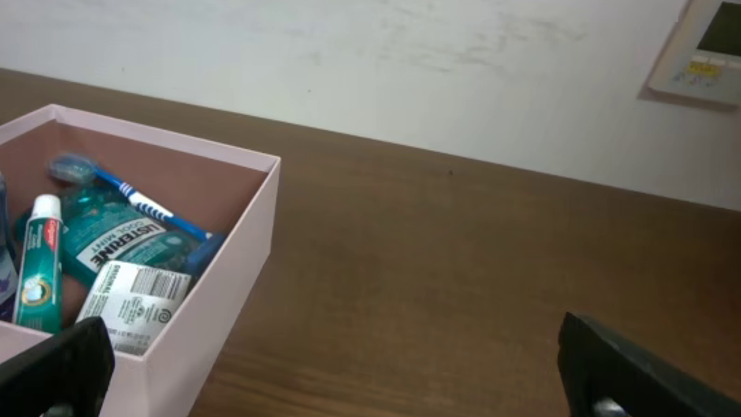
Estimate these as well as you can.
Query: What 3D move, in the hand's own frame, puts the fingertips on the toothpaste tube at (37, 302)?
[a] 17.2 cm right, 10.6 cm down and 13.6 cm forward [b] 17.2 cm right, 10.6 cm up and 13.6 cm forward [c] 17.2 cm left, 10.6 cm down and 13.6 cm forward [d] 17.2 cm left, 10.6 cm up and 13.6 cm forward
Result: c
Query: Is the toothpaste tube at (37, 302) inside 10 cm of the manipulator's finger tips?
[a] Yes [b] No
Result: b
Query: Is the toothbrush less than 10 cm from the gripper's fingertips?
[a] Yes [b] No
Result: b
